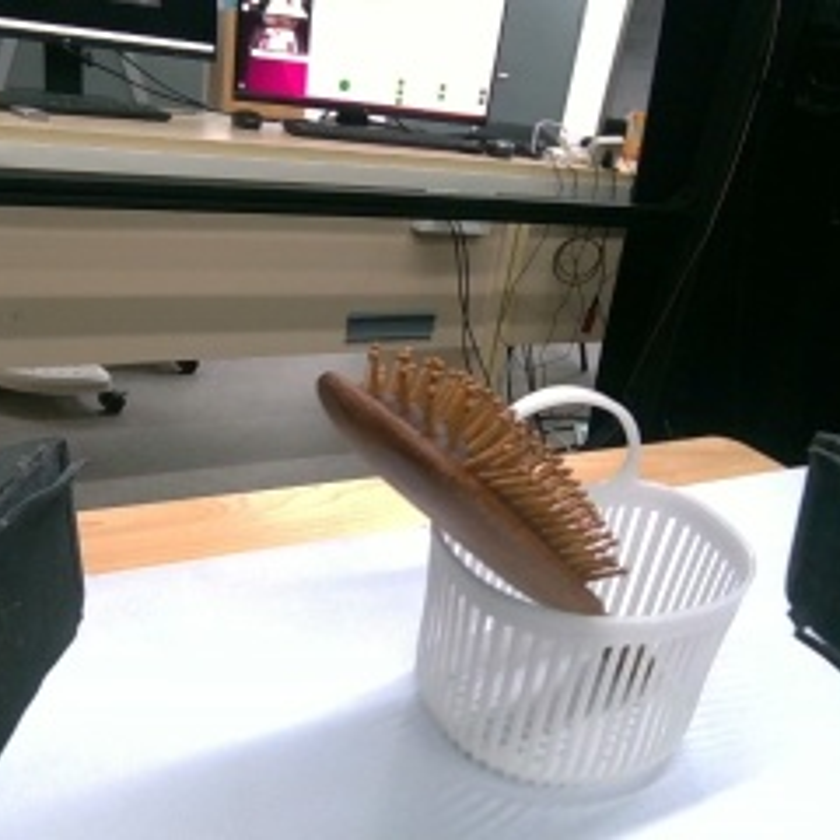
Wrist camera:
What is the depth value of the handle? 12.8 in
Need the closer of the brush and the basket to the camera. The brush
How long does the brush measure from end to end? 4.2 in
